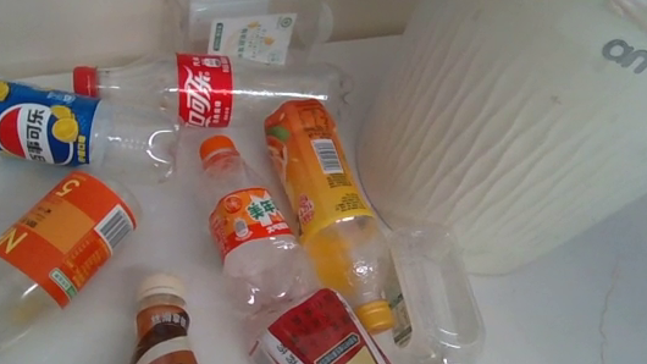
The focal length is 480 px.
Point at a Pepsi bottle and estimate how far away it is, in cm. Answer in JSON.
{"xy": [31, 131], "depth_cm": 34.0}
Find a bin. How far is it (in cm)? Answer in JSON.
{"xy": [519, 125], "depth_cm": 29.6}
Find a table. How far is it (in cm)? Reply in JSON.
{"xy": [592, 320], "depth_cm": 45.1}
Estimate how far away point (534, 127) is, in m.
0.29
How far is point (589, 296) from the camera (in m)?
0.47
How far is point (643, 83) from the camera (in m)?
0.24
